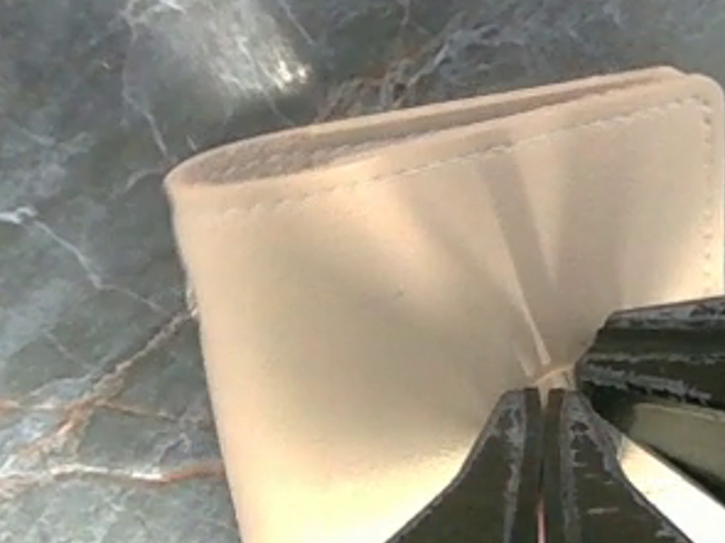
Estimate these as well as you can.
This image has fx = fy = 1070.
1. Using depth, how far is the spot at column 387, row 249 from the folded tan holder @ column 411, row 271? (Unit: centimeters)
0.5 cm
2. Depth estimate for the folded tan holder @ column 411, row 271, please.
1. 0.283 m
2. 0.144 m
2
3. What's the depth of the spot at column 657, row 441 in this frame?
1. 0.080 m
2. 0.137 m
2
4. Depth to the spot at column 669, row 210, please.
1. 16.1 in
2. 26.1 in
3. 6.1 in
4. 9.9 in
3
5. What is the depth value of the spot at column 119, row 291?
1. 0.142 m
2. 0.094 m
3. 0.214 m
1
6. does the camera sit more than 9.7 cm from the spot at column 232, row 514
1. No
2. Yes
2
